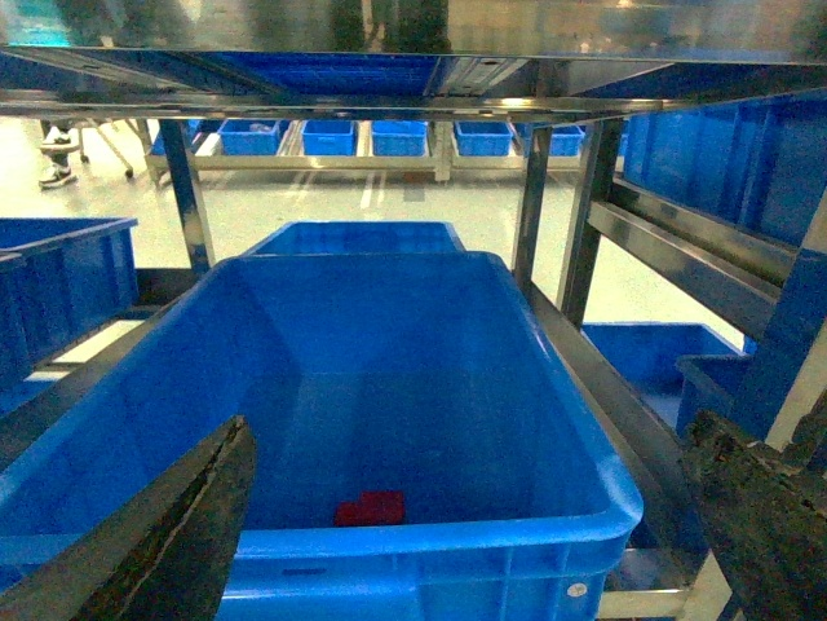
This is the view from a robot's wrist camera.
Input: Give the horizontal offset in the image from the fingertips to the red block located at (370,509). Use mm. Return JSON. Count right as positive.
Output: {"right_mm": -54}
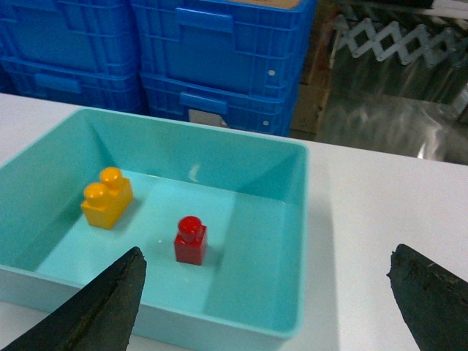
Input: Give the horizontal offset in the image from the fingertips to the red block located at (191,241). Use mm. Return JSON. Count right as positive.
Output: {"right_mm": -63}
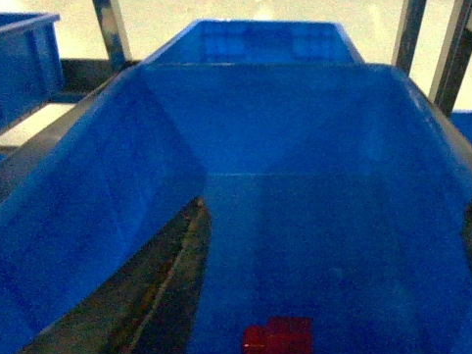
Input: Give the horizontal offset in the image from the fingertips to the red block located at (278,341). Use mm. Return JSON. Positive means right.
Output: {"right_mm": -23}
